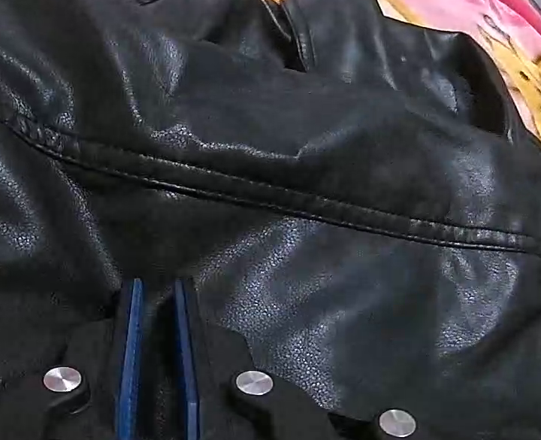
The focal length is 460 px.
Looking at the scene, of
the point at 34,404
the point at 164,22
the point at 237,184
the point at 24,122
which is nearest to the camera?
the point at 34,404

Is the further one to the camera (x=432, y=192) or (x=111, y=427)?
(x=432, y=192)

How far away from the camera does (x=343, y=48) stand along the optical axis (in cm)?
20.9

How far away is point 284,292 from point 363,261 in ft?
0.108

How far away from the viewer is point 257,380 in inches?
3.18

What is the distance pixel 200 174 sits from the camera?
0.413 feet

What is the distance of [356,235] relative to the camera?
5.84 inches

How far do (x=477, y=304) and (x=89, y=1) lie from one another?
0.576 feet

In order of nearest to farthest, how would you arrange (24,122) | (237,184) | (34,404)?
(34,404) → (24,122) → (237,184)

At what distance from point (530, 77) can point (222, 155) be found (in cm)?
45.7

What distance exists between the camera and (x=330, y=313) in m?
0.131

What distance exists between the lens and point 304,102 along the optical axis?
0.152m

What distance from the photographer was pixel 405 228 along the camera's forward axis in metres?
0.159

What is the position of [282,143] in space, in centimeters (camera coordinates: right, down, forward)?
(0.4, -2.2, 13.6)

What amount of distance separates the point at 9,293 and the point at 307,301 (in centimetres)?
7.8

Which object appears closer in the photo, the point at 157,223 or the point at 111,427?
the point at 111,427

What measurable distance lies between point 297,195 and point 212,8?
0.093 meters

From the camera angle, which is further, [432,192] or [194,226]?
[432,192]

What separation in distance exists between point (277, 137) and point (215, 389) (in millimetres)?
79

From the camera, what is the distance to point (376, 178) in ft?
0.506

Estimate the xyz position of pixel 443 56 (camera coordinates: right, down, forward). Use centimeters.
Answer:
(12.8, -10.9, 29.9)

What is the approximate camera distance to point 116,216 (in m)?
0.115

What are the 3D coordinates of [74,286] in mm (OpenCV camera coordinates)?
(-46, 16, 102)
